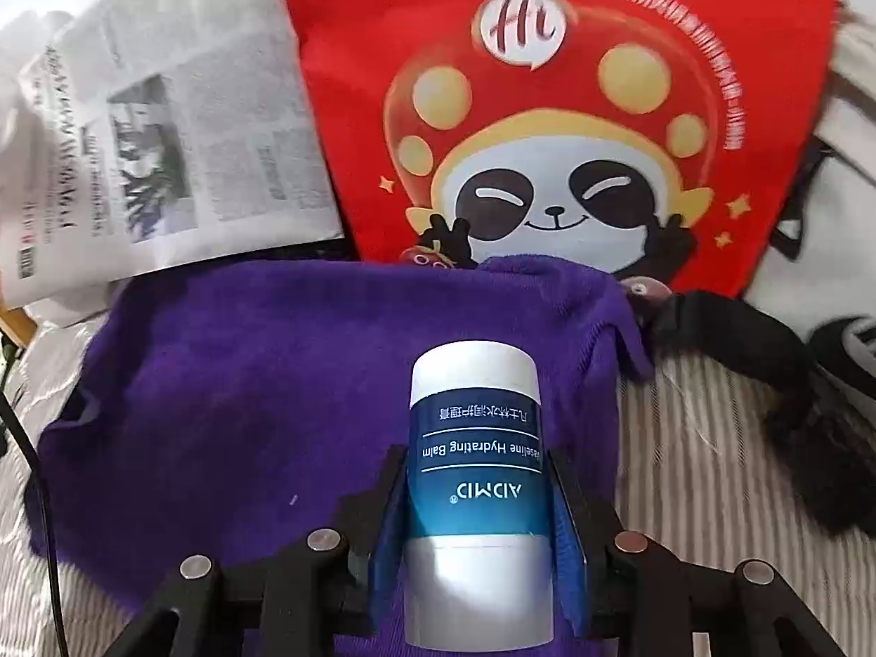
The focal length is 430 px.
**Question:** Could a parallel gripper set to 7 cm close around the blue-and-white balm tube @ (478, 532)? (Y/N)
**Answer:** Y

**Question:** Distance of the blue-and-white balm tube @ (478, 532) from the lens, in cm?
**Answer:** about 8.4 cm

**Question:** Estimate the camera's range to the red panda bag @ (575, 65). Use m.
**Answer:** about 0.139 m

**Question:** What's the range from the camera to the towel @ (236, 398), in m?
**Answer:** about 0.220 m

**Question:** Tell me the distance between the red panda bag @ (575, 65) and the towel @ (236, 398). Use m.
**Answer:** about 0.239 m

